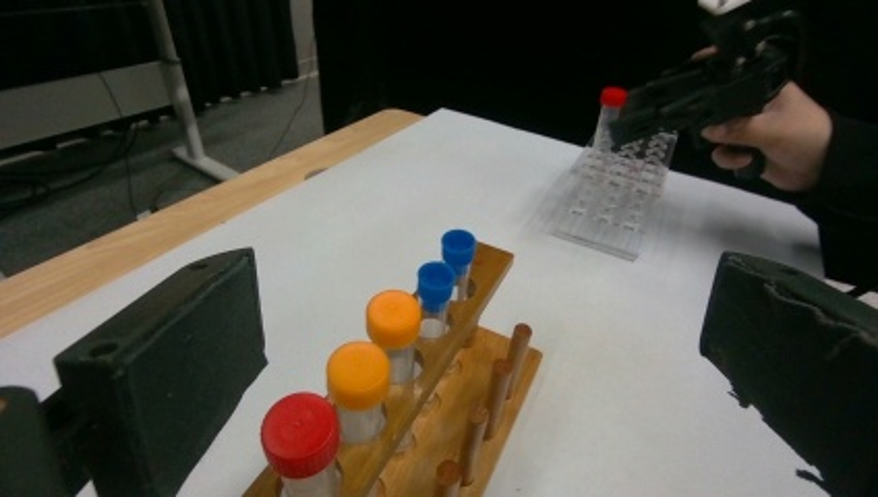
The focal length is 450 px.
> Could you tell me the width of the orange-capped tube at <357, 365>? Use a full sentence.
The real width of the orange-capped tube at <357, 365> is roughly 18mm.
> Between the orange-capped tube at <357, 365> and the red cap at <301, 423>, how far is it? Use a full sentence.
The distance separating the red cap at <301, 423> and the orange-capped tube at <357, 365> is roughly 27mm.
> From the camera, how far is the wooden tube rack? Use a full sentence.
Seen from the camera, the wooden tube rack lies at a depth of 261mm.
